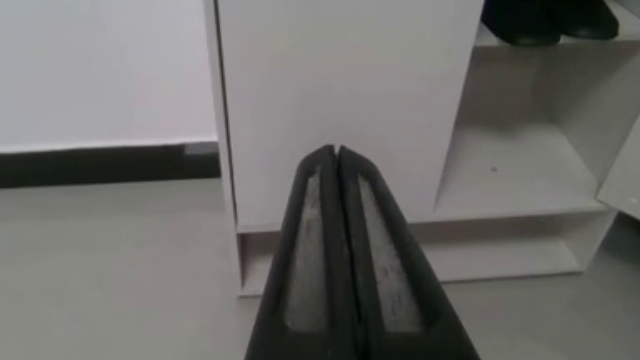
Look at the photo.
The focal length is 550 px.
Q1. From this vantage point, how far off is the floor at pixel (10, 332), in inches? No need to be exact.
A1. about 24 inches

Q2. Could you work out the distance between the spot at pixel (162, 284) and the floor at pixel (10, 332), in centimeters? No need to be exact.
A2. about 18 centimeters

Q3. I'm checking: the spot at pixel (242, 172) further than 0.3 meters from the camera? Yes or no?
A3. yes

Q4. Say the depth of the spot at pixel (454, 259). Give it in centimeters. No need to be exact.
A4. about 70 centimeters

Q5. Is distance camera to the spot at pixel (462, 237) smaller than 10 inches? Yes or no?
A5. no

